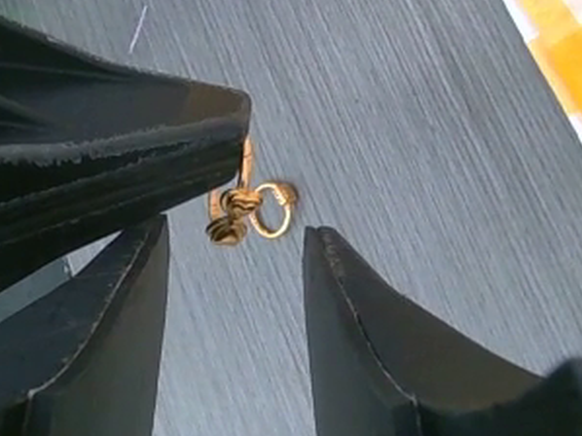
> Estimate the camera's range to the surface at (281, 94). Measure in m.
0.295 metres
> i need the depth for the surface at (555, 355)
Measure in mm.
243 millimetres
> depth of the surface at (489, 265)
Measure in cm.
25.2 centimetres
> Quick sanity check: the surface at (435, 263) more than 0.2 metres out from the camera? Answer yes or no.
yes
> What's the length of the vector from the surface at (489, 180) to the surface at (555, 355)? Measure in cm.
5.7 centimetres
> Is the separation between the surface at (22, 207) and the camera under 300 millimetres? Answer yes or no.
yes
